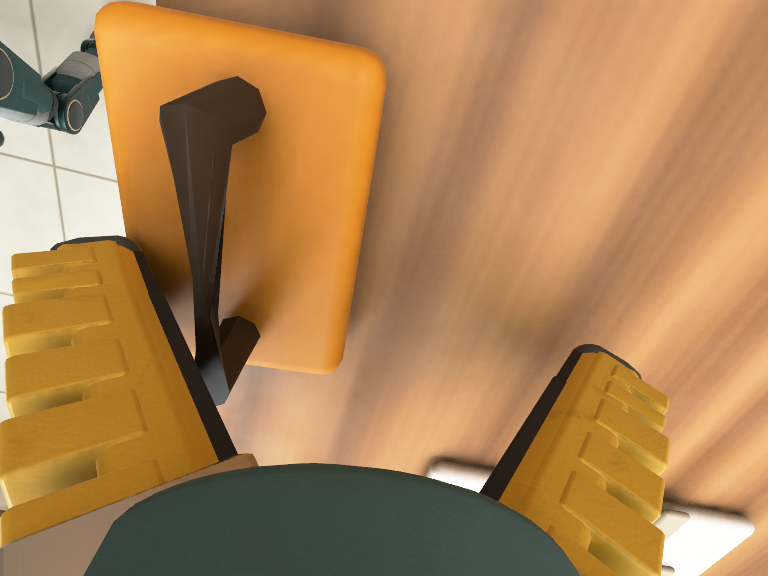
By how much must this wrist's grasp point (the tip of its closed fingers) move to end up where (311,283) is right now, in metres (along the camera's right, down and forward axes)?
(-0.013, -0.015, -0.007)

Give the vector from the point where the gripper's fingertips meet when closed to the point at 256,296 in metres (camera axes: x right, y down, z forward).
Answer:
(-0.028, -0.012, -0.004)

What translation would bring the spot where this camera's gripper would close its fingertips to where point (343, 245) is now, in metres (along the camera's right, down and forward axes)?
(-0.004, -0.025, -0.012)

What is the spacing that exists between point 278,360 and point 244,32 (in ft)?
0.27

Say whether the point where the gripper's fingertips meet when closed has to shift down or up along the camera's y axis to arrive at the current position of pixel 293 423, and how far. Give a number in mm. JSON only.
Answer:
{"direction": "down", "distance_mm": 38}

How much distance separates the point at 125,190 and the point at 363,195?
56mm

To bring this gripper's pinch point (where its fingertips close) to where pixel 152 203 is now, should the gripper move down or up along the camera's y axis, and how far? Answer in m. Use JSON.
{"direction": "up", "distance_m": 0.034}

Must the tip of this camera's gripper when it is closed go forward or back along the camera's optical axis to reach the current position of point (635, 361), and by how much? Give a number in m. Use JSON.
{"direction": "forward", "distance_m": 0.029}

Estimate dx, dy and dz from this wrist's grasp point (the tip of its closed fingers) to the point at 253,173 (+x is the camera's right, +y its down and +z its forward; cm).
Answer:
(-2.3, -4.0, -2.1)

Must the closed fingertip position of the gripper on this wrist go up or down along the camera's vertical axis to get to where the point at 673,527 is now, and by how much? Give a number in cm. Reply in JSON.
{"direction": "down", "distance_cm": 8.7}

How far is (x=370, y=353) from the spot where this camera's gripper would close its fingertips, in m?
0.03

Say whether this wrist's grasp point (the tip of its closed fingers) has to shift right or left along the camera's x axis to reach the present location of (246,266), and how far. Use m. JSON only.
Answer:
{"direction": "left", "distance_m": 0.029}

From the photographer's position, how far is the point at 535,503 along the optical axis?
0.07 m

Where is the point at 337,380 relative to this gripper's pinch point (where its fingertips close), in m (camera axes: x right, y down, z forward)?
(-0.010, 0.019, 0.035)

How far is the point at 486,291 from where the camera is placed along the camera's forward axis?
0.13 m

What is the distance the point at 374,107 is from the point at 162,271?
6.8cm

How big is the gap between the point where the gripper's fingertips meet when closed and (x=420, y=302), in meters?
0.03

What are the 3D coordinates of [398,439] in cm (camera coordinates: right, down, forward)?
(0.6, 6.0, 16.8)

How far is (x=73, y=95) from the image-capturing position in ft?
2.21

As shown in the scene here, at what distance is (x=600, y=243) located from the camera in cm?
12.3
